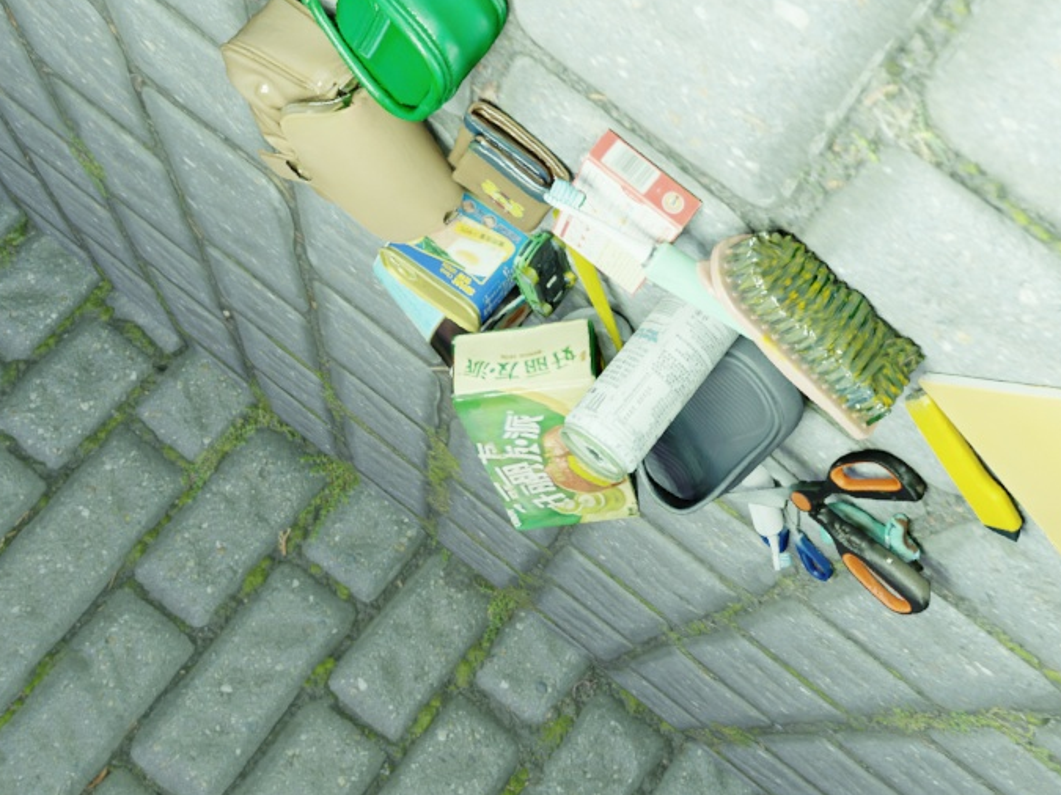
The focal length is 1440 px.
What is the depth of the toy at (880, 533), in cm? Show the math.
Edge pixels: (830, 496), (921, 559)
Actual size across the view ~ 8.8 cm
Apparent size = sqrt((921 - 830)**2 + (559 - 496)**2) = 111 px
Distance = focal length * actual size / apparent size = 1440 * 8.8 / 111 = 114.2 cm
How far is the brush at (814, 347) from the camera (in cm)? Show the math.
Edge pixels: (720, 242), (896, 402)
Actual size across the view ~ 14.5 cm
Apparent size = sqrt((896 - 720)**2 + (402 - 242)**2) = 238 px
Distance = focal length * actual size / apparent size = 1440 * 14.5 / 238 = 87.7 cm
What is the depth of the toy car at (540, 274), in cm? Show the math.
Edge pixels: (543, 231), (543, 316)
Actual size across the view ~ 6.7 cm
Apparent size = 316 - 231 = 85 px
Distance = focal length * actual size / apparent size = 1440 * 6.7 / 85 = 113.5 cm
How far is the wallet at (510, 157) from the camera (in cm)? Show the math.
Edge pixels: (457, 137), (551, 208)
Actual size across the view ~ 8.5 cm
Apparent size = sqrt((551 - 457)**2 + (208 - 137)**2) = 118 px
Distance = focal length * actual size / apparent size = 1440 * 8.5 / 118 = 103.7 cm
